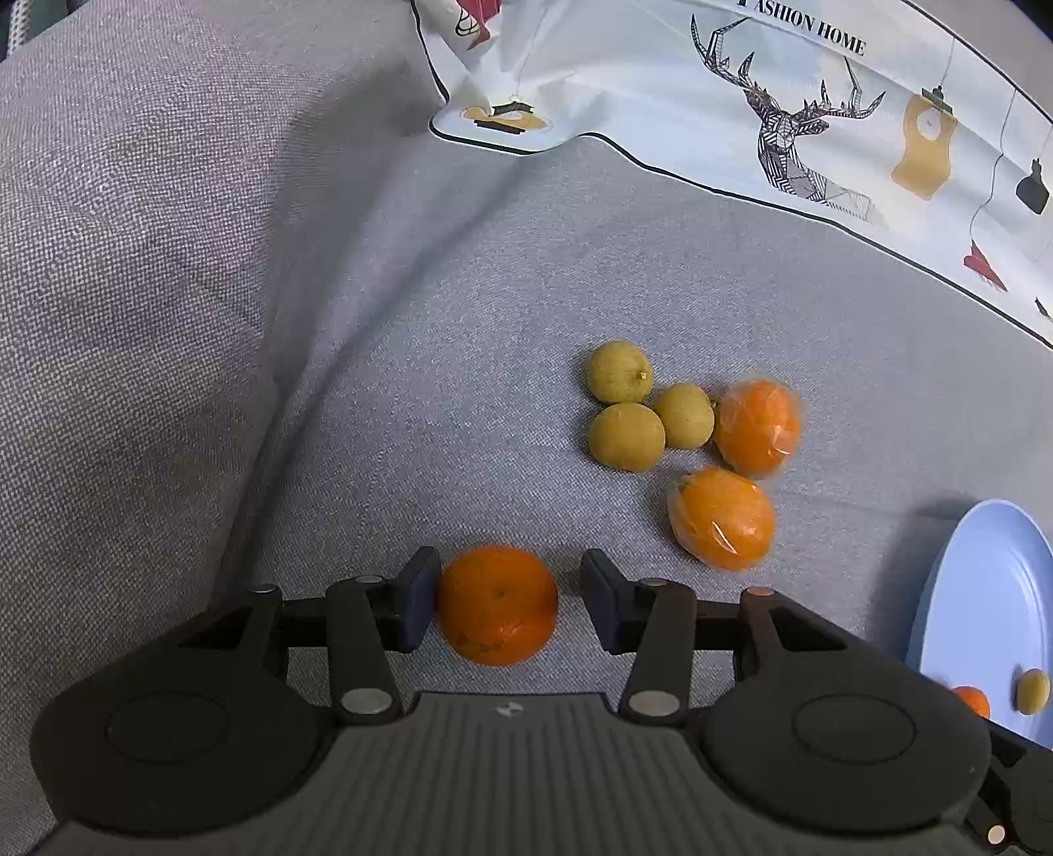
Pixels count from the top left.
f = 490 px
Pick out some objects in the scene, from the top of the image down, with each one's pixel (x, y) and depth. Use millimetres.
- small yellow-green fruit: [618, 371]; 186 mm
- small yellow-green fruit: [686, 412]; 183 mm
- orange fruit: [759, 425]; 173 mm
- small yellow-green fruit: [630, 436]; 177 mm
- orange fruit: [724, 519]; 158 mm
- orange fruit: [497, 605]; 130 mm

